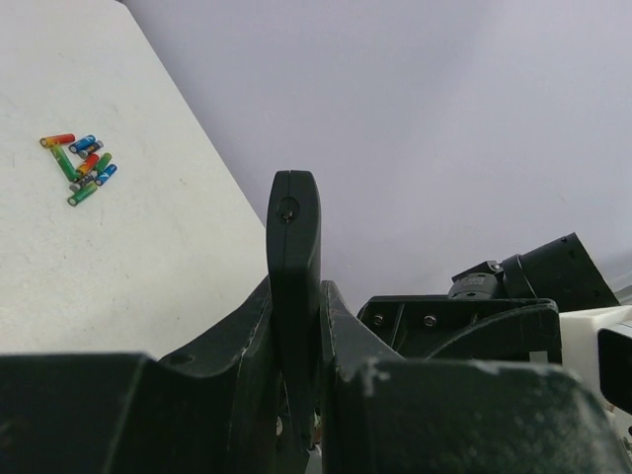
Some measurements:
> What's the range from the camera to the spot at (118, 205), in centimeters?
48.6 centimeters.
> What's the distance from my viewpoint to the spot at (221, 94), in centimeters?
80.9 centimeters.
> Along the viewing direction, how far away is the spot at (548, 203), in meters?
0.743 meters.
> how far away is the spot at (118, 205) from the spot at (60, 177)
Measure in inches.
2.9 inches.
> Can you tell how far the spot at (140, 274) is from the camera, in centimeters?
46.2 centimeters.
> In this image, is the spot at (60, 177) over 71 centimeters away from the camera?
No.
